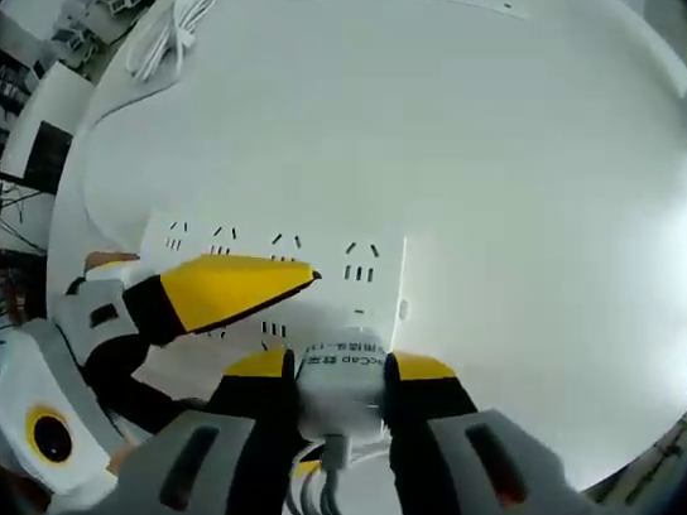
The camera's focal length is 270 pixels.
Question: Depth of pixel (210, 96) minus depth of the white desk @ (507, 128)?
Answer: Approximately 4.2 cm.

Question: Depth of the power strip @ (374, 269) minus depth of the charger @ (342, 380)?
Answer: Approximately 6.0 cm.

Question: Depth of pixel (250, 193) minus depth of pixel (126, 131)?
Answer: Approximately -3.7 cm.

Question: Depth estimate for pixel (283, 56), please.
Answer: Approximately 19.7 cm.

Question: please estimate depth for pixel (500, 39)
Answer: Approximately 16.6 cm.

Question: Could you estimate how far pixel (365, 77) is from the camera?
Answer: Approximately 18.3 cm.

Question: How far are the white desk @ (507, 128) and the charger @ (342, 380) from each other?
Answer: Approximately 20.8 cm.

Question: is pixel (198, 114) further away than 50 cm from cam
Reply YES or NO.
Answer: NO.

